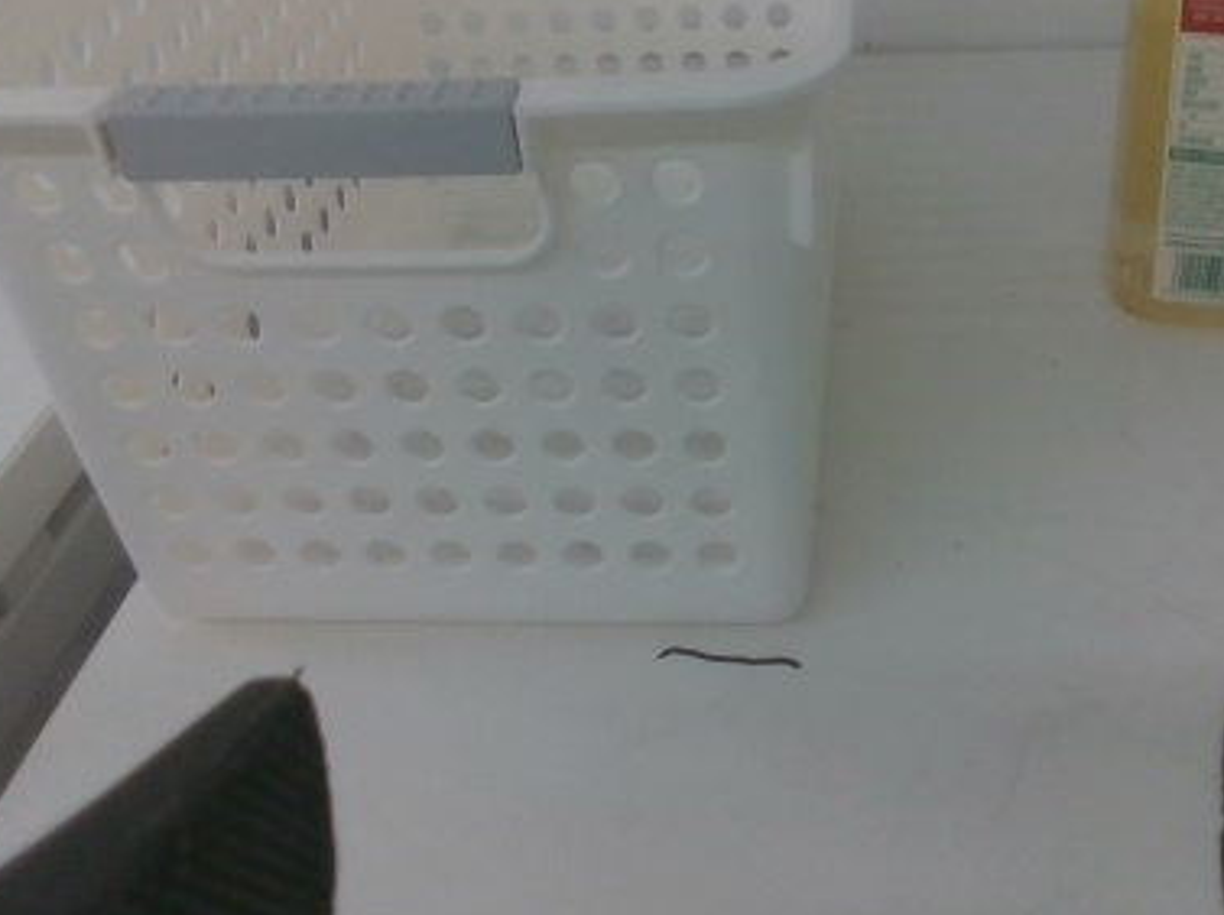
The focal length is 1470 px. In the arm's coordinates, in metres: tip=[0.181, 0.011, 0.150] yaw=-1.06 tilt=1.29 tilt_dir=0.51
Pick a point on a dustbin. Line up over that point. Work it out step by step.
Dustbin: pixel (394, 326)
Spot straight below the gripper: below the picture
Error right in the picture ≈ -0.068 m
Error up in the picture ≈ 0.161 m
Picture right, in the arm's axes = (cos(yaw), sin(yaw)) = (cos(-1.06), sin(-1.06)) = (0.489, -0.872)
Picture up, in the arm's axes = (-sin(yaw), cos(yaw)) = (0.872, 0.489)
Move = error right × picture right + error up × picture up = -0.068 × (0.489, -0.872) + 0.161 × (0.872, 0.489) = (0.107, 0.138) m
New position = tip + move = (0.181, 0.011) + (0.107, 0.138) = (0.288, 0.149) m
Length of the move = √(0.107² + 0.138²) = 0.175 m
Lined up before the move (within 0.02 m)? 0.175 ≥ 0.02, so no
